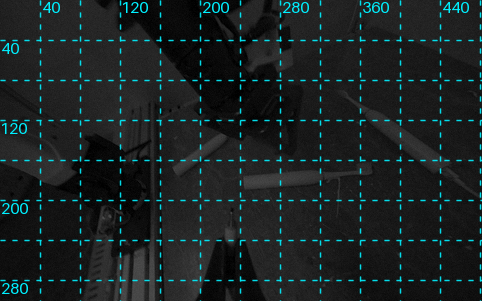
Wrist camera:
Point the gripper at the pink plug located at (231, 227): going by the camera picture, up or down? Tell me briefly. Up.
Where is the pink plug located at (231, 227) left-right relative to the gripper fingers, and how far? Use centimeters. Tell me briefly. It's 0.1 cm to the left.
